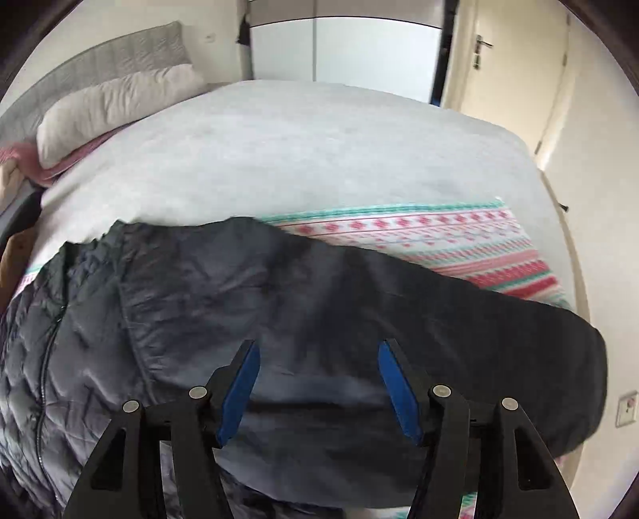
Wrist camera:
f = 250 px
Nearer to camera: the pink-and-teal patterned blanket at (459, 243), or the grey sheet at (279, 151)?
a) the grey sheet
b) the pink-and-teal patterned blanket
b
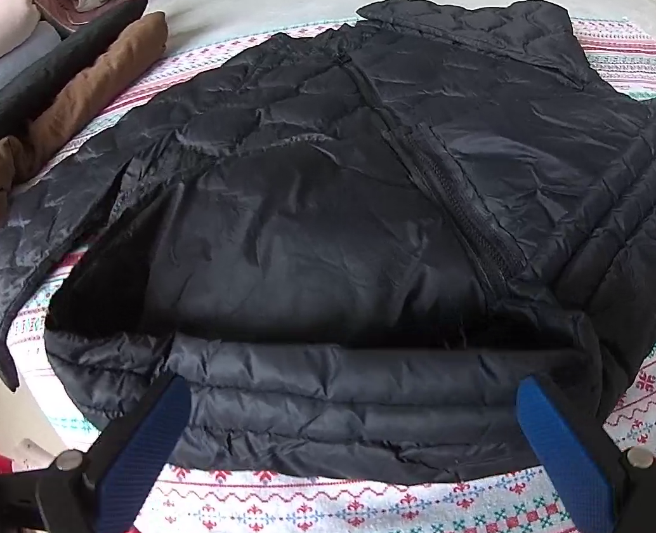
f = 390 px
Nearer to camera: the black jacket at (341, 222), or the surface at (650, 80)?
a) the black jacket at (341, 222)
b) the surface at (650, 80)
a
